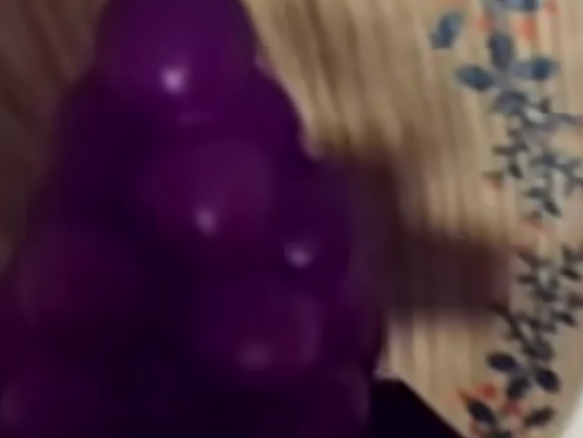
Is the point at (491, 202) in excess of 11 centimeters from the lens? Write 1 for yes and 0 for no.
1
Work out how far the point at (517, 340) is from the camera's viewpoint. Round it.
16 centimeters
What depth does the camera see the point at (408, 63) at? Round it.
14 centimeters
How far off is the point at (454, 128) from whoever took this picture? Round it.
15 centimeters
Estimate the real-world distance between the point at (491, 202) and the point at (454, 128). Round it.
2 centimeters
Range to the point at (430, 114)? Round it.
14 centimeters
